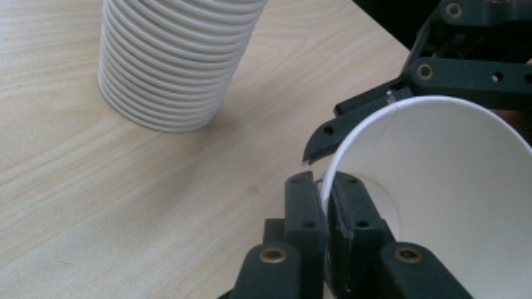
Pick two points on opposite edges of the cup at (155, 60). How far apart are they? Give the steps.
Real size: about 7.3 cm
Edges: (100, 60), (239, 60)
Size in pixels = 239 - 100 = 139 px
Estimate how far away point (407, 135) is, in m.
0.103
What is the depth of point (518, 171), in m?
0.095
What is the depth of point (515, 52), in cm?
12.6
